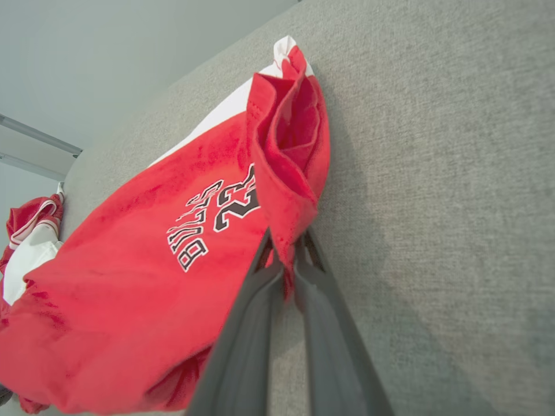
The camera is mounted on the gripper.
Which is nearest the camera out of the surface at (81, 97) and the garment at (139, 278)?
The garment at (139, 278)
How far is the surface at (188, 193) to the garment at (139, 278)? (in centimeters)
5.4 centimeters
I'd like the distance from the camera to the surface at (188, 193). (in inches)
6.7 inches
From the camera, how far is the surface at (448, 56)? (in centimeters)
12.1 centimeters
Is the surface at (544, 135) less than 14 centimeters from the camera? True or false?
True
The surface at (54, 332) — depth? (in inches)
6.4 inches
